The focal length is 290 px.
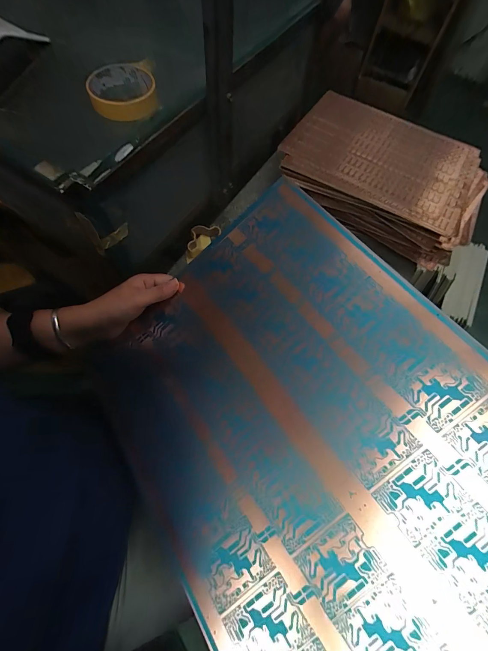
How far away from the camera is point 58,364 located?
1.192ft

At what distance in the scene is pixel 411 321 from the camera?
0.299 metres

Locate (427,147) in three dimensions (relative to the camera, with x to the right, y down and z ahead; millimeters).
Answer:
(370, -359, 580)

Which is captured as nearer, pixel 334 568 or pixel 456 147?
pixel 334 568

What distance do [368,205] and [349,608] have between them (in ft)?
1.887

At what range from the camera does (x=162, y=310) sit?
383 millimetres

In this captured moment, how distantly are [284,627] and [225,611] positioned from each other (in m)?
0.054

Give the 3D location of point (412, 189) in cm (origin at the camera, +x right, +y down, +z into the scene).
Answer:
(31.2, -25.1, 53.3)

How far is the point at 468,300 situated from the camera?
86.4cm

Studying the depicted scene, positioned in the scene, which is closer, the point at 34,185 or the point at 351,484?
the point at 351,484

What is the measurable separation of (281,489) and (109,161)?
423mm

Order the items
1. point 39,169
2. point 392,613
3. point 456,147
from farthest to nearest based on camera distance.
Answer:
point 456,147, point 39,169, point 392,613

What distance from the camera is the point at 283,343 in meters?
0.330

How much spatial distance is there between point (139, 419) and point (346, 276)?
0.972ft

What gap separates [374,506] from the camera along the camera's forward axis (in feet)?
0.879

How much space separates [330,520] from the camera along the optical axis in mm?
274

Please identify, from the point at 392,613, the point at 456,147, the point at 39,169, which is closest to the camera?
the point at 392,613

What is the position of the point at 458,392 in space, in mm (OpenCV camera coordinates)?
(204, 63, 273)

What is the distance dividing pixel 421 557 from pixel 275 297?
27.7cm

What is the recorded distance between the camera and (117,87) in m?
0.398

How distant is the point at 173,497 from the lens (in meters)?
0.314

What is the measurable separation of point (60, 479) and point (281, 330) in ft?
1.113

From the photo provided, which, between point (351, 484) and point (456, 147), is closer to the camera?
point (351, 484)
